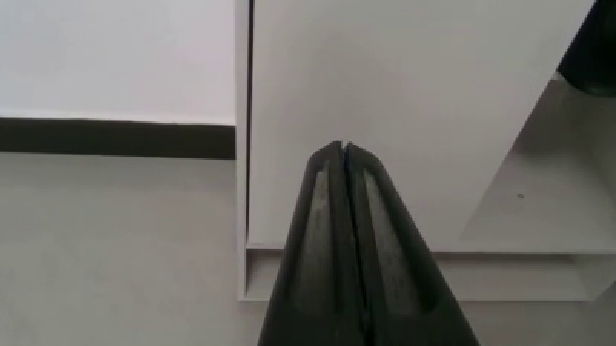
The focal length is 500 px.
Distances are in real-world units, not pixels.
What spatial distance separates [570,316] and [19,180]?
765 mm

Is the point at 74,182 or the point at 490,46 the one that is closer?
the point at 490,46

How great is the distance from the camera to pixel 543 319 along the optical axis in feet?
2.143

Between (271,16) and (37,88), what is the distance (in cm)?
45.5

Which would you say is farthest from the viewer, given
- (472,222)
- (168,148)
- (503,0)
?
(168,148)

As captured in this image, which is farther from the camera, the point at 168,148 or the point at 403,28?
the point at 168,148

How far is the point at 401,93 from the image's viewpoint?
385mm

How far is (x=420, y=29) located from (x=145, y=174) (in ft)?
1.579

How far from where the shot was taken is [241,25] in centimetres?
33.1

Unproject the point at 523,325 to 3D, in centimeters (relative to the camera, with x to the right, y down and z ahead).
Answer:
(27.7, 19.7, 64.5)

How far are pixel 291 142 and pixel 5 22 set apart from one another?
411mm

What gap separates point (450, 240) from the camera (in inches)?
21.14

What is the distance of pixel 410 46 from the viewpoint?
1.167 ft

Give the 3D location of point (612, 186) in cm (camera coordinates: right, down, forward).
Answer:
(35.6, 1.6, 58.8)

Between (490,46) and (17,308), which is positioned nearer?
(490,46)

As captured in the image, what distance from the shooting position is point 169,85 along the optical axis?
65.7 centimetres

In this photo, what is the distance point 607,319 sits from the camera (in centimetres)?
66.3

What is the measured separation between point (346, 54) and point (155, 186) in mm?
425

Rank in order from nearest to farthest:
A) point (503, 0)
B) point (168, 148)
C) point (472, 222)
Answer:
point (503, 0)
point (472, 222)
point (168, 148)

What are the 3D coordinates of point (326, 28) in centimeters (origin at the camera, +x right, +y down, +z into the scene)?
(1.2, -9.7, 34.0)

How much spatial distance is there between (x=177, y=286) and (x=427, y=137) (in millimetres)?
366

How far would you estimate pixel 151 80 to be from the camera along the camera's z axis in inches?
25.58

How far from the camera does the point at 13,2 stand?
56.8 centimetres
